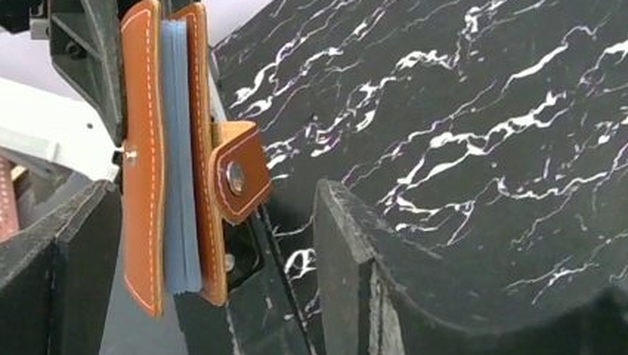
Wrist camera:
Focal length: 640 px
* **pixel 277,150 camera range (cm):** 69.3
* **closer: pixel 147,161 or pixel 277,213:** pixel 147,161
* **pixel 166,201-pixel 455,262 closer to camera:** pixel 166,201
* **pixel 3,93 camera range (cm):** 55.0
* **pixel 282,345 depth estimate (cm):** 57.6
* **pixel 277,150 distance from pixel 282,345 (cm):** 21.1
